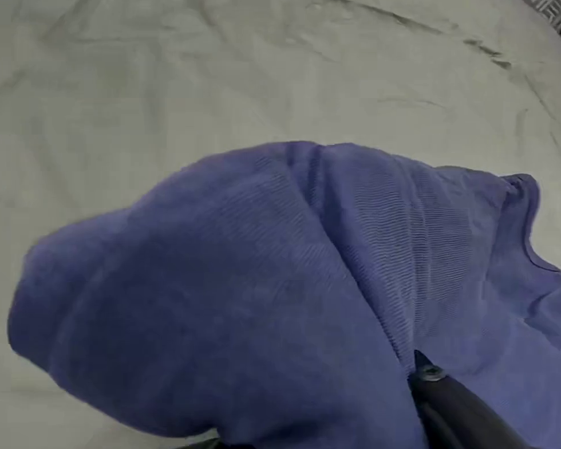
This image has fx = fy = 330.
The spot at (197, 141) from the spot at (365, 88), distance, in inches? approx 5.0 inches
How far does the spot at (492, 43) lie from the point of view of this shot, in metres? It's 0.354 metres away.
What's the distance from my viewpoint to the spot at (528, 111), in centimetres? Close to 30.7 centimetres.
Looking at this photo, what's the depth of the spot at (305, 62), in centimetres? It's roughly 20.3 centimetres from the lens.
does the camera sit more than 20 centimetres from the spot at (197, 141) No
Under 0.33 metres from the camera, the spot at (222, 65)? Yes
